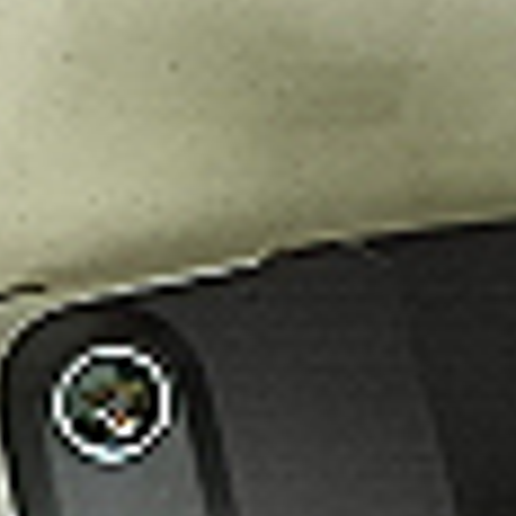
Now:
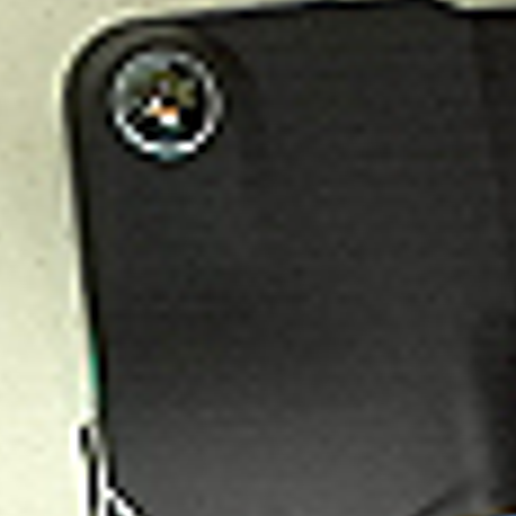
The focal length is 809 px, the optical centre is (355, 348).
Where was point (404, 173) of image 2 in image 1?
[353, 439]
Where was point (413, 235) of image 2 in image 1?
[368, 502]
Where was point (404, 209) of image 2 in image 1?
[357, 475]
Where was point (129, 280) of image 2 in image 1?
out of view
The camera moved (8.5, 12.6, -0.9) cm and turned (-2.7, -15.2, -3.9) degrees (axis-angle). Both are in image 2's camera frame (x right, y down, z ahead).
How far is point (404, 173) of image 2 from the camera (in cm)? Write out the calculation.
Match in image 1: (353, 439)
Lens distortion: small
Without the rotation = (353, 439) rotated by (2.7, 15.2, 3.9) degrees = (567, 410)
Disparity in y = 410 - 173 = 237 px
Pixels from centre = 410 - 348 = 62 px
Depth = (focal length * move down - pixels from centre * move ahead) / disparity = (809 * 12.6 - 62 * (-0.9)) / 237 = (10193.4 - (-55.8)) / 237 = 10249.2 / 237 = 43.2 cm
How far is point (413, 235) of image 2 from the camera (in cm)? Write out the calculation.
Match in image 1: (368, 502)
Lens distortion: small
Without the rotation = (368, 502) rotated by (2.7, 15.2, 3.9) degrees = (578, 476)
Disparity in y = 476 - 235 = 241 px
Pixels from centre = 476 - 348 = 128 px
Depth = (focal length * move down - pixels from centre * move ahead) / disparity = (809 * 12.6 - 128 * (-0.9)) / 241 = (10193.4 - (-115.2)) / 241 = 10308.6 / 241 = 42.8 cm
